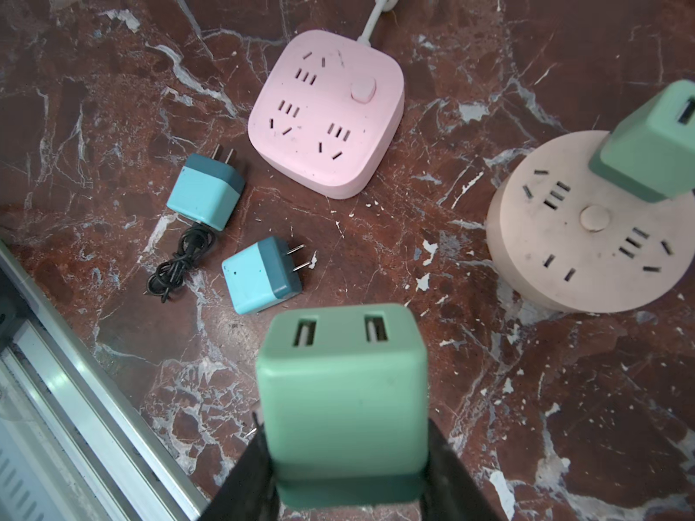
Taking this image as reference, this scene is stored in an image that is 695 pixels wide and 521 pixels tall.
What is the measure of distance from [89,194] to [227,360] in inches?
7.93

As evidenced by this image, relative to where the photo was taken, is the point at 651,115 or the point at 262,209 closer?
the point at 651,115

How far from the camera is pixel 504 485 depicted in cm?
18.6

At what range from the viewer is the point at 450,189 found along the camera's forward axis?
21.5cm

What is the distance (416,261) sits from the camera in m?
0.21

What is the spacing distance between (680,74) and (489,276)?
0.582 feet

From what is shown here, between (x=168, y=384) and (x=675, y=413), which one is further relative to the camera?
(x=168, y=384)

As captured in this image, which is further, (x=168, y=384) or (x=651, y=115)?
(x=168, y=384)

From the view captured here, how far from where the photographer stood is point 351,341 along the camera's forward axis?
7.0 centimetres

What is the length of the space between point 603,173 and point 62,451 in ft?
1.43

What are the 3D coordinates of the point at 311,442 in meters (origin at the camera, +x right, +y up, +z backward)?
(-0.009, -0.040, -0.069)

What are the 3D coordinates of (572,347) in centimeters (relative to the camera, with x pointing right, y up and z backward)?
(14.5, -5.2, -18.9)

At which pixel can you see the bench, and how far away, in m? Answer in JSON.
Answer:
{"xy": [615, 407], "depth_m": 0.182}

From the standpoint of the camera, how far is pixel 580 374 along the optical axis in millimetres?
187

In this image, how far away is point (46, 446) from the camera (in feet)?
0.80

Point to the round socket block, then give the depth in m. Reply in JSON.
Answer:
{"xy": [594, 252], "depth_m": 0.168}

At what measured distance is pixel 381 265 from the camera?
217mm

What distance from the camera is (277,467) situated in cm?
7.2

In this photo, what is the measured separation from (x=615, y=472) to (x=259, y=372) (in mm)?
234

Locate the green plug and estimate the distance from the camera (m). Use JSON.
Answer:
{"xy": [340, 397], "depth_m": 0.066}
